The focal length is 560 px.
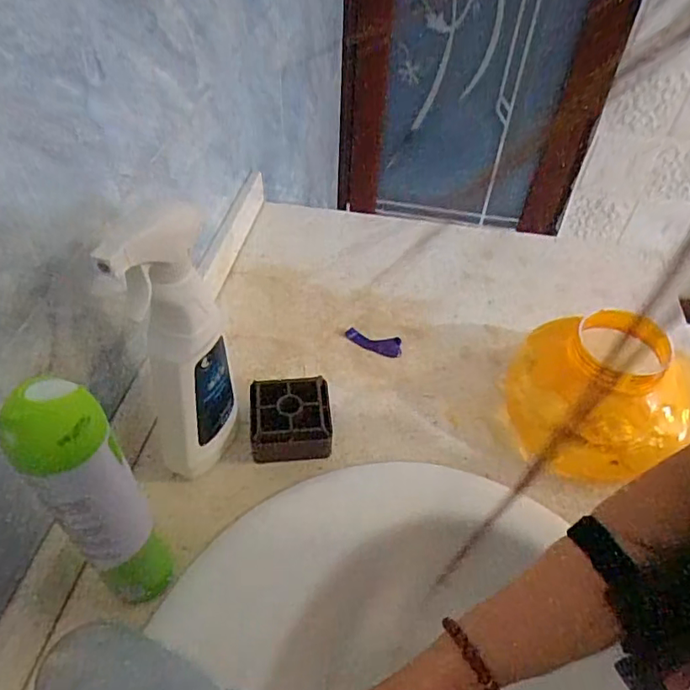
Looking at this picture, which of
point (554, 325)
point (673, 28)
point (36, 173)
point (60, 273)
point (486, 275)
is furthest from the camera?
point (673, 28)

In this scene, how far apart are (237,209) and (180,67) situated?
0.816 ft

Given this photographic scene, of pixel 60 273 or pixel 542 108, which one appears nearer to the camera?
pixel 60 273

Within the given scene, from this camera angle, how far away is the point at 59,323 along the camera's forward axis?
41.9cm

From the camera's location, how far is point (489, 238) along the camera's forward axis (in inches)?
31.58

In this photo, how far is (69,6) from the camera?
1.264ft

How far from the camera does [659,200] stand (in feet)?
5.376

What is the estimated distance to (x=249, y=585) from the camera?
0.485 meters

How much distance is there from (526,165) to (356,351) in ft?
3.778

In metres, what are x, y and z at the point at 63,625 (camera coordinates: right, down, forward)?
(-0.216, 0.215, 0.428)

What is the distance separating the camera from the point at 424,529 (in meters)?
0.518

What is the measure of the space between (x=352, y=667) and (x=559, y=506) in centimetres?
23.8

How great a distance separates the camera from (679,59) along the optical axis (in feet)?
4.548

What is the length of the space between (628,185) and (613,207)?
0.086 meters

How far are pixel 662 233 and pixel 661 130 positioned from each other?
1.011 feet

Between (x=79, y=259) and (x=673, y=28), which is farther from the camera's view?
(x=673, y=28)

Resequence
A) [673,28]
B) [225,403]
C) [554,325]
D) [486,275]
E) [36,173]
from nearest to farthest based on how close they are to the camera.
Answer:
[36,173] → [225,403] → [554,325] → [486,275] → [673,28]

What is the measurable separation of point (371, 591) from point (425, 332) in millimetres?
310

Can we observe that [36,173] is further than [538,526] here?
No

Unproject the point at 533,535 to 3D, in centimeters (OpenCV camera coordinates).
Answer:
(17.7, 17.8, 52.1)

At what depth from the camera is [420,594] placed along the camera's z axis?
1.668 ft

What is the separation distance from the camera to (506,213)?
1.846 metres

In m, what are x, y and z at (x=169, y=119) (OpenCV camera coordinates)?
(-0.179, -0.230, 0.568)
